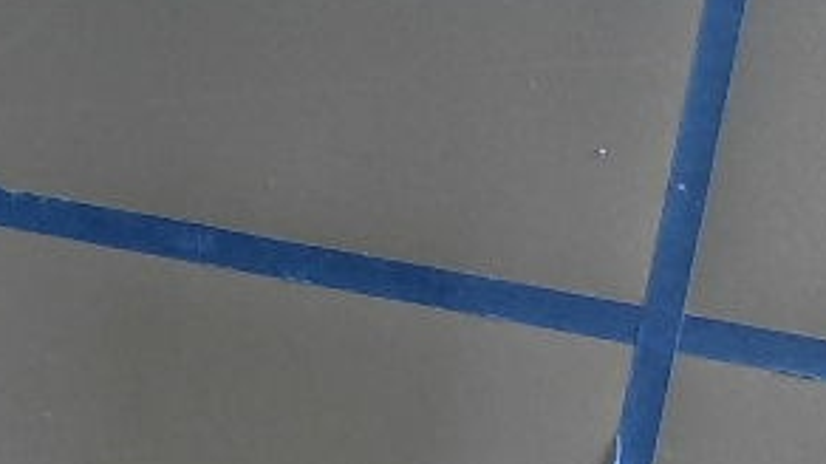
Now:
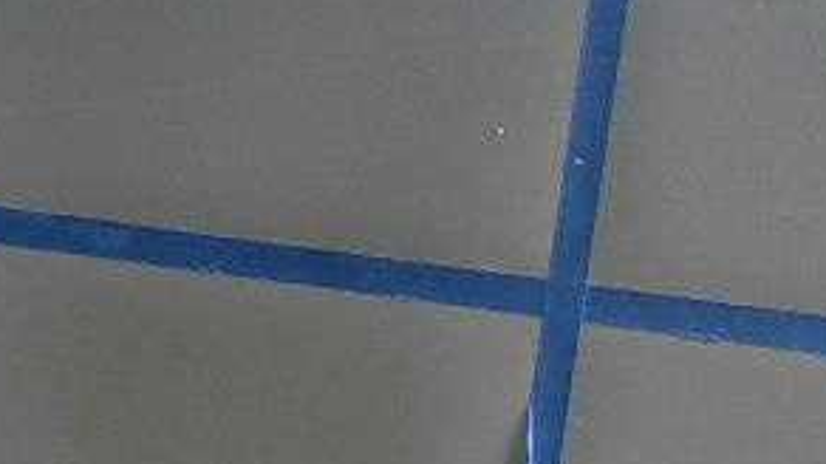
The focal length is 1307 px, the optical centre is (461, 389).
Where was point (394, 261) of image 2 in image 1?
[487, 280]
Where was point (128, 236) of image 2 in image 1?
[216, 240]
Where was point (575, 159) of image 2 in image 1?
[678, 185]
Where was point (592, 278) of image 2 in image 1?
[689, 307]
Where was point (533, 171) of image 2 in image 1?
[634, 194]
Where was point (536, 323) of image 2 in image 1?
[628, 351]
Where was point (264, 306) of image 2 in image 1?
[351, 319]
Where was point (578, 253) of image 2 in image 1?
[676, 281]
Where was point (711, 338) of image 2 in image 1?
[808, 375]
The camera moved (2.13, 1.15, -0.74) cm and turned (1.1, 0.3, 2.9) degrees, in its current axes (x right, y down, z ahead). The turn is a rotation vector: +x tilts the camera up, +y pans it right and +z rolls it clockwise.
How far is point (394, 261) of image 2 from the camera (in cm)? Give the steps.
In image 1: (487, 280)
Lens distortion: small
With the camera's turn undone = (487, 280) rotated by (-1.1, -0.3, -2.9) degrees = (475, 304)
Shift in x = 475 - 394 = 81 px
Pixels from centre = 475 - 461 = 14 px
Depth = (focal length · move right - pixels from centre · move ahead) / shift = (1307 · 2.13 - 14 · (-0.74)) / 81 = (2783.91 - (-10.36)) / 81 = 2794.27 / 81 = 34.5 cm
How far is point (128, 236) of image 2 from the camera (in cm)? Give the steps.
In image 1: (216, 240)
Lens distortion: small
With the camera's turn undone = (216, 240) rotated by (-1.1, -0.3, -2.9) degrees = (203, 278)
Shift in x = 203 - 128 = 75 px
Pixels from centre = 203 - 461 = -258 px
Depth = (focal length · move right - pixels from centre · move ahead) / shift = (1307 · 2.13 - (-258) · (-0.74)) / 75 = (2783.91 - 190.92) / 75 = 2592.99 / 75 = 34.6 cm
